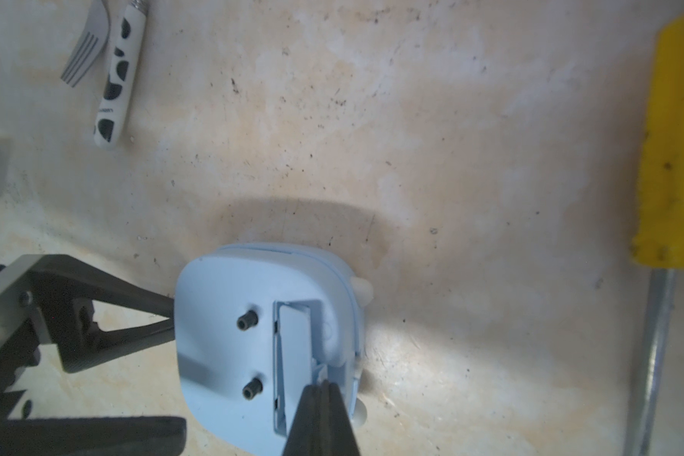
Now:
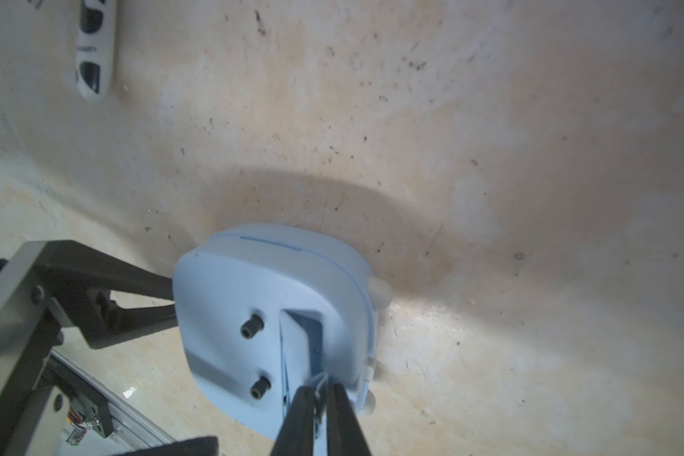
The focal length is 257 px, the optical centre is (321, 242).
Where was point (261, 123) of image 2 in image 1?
[235, 153]
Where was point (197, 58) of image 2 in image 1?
[189, 112]
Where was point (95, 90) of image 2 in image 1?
[108, 140]
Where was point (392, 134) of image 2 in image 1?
[330, 150]
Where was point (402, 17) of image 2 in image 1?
[327, 74]
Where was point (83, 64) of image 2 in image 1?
[101, 121]
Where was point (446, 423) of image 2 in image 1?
[409, 413]
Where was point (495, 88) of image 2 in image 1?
[392, 111]
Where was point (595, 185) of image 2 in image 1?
[470, 169]
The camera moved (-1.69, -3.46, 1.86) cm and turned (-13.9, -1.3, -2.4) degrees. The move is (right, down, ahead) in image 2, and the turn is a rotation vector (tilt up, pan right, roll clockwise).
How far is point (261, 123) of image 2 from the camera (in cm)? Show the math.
Same point in image 1: (235, 153)
Lens distortion: small, but non-square pixels can throw off triangulation
Depth ≈ 11.4 cm
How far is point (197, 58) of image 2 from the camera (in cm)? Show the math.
Same point in image 1: (189, 112)
Lens distortion: small, but non-square pixels can throw off triangulation
Depth ≈ 11.5 cm
